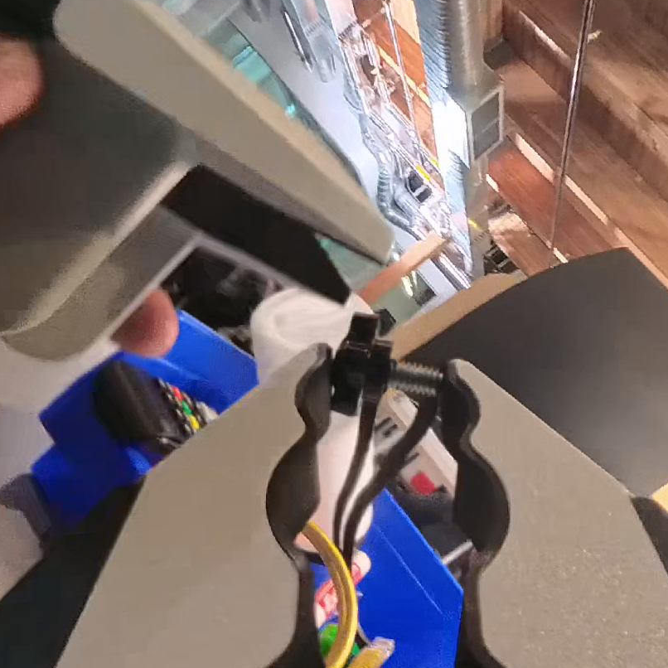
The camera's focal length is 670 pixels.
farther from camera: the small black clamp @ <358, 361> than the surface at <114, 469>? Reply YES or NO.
NO
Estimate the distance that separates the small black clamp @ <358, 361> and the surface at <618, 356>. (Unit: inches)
27.8 in
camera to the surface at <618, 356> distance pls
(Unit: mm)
759 mm
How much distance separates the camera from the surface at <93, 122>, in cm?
11.7 cm
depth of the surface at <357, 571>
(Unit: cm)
47.5 cm
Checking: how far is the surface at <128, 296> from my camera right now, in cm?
16.2 cm
